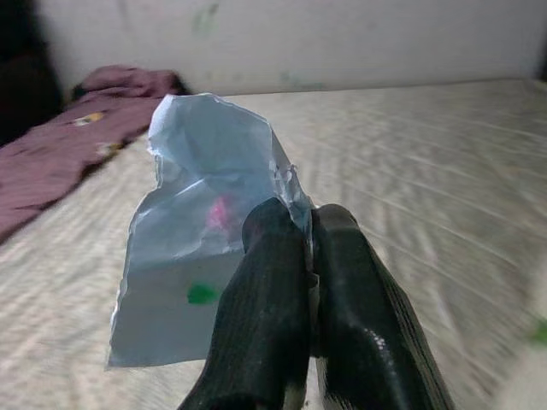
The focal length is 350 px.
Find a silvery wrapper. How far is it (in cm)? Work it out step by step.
Position in the image: (223, 162)
Edge pixels: (193, 359), (244, 109)
Span in the image = sqrt((244 - 193)**2 + (359 - 109)**2) = 255 px
Actual span ~ 8.7 cm
Distance from the camera = focal length * actual span / span in the image = 350 * 8.7 / 255 = 11.9 cm
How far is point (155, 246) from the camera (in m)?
0.116
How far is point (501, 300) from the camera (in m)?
0.457
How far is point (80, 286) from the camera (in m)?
0.566
